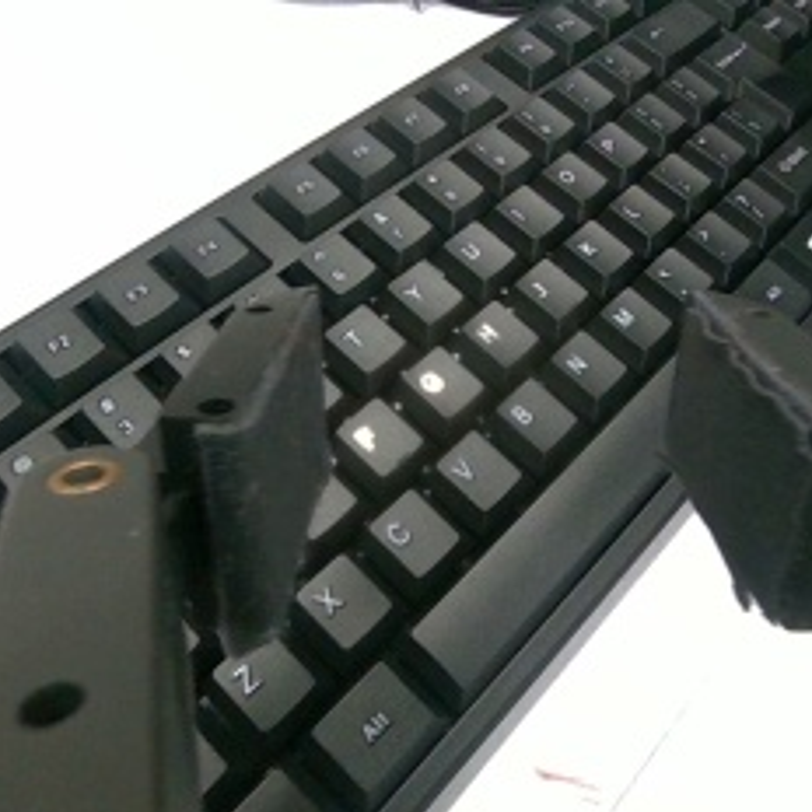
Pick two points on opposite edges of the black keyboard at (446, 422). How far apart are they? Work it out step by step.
True span ~ 12.9 cm
Endpoints: (287, 160), (574, 632)
Span in the image = sqrt((574 - 287)**2 + (632 - 160)**2) = 552 px
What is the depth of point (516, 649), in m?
0.145
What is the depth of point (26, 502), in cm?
7.3
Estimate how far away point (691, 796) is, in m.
0.149
